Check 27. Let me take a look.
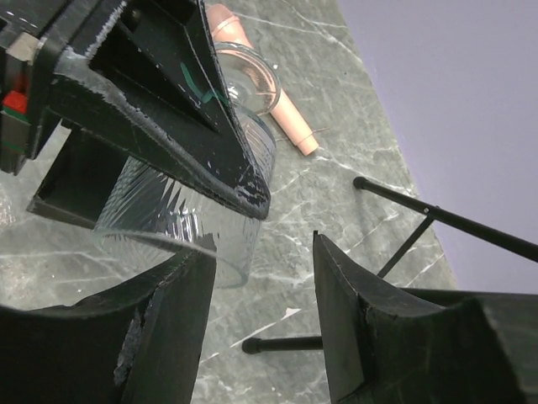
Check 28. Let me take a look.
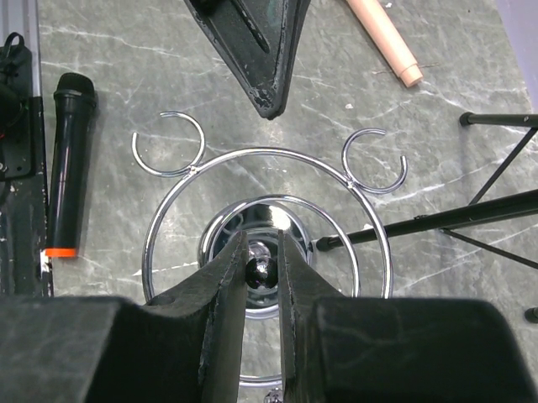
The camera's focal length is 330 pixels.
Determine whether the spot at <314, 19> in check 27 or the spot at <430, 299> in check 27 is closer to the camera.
the spot at <430, 299> in check 27
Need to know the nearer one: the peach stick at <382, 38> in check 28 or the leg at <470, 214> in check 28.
the leg
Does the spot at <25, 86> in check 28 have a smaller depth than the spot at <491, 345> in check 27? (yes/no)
no
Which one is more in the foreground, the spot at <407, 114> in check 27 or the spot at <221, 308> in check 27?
the spot at <221, 308> in check 27
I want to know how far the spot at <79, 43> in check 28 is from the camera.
48.9 cm
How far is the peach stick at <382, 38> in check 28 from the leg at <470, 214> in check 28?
32.5 cm
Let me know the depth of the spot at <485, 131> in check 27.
43.9 cm
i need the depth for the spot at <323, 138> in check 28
46.6 cm
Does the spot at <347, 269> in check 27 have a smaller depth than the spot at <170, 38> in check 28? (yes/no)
yes
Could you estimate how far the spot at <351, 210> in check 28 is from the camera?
44.7 cm
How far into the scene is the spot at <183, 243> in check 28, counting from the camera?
43.4 cm
